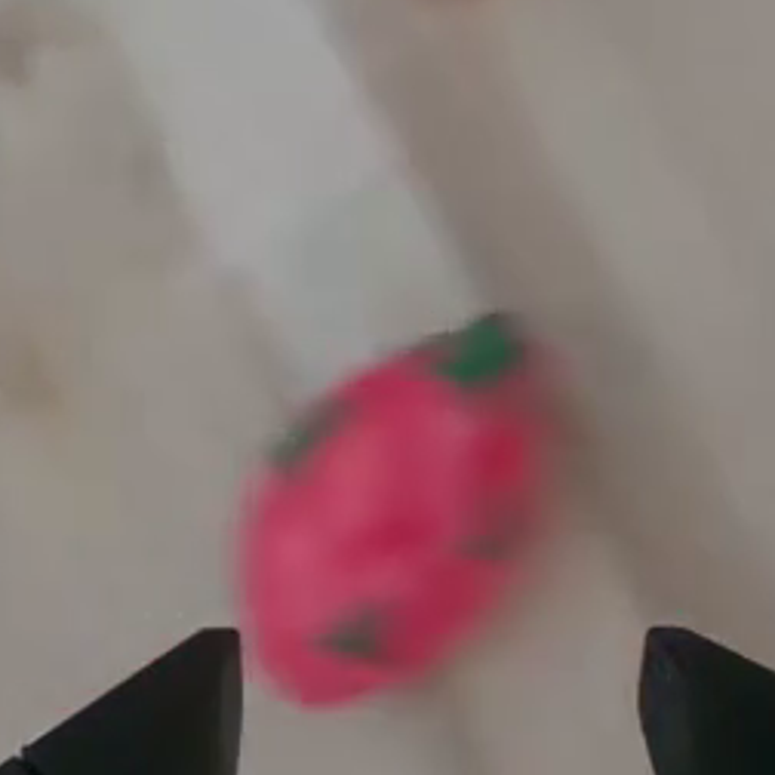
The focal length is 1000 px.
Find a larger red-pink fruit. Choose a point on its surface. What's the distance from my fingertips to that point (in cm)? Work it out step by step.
Where the fingertips would meet: at (451, 681), depth ≈ 11.0 cm
Larger red-pink fruit: at (389, 545), depth ≈ 15.5 cm
Forward = object depth − fingertip depth = 15.5 − 11.0 = 4.5 cm
Right of the fingertips ≈ -0.5 cm
Down from the fingertips ≈ -1.3 cm
Total distance = √(forward² + right² + down²) = √(4.5² + (-0.5)² + (-1.3)²) = 4.7 cm
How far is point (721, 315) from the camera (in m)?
0.189
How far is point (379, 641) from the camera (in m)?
0.160
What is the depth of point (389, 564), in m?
0.155
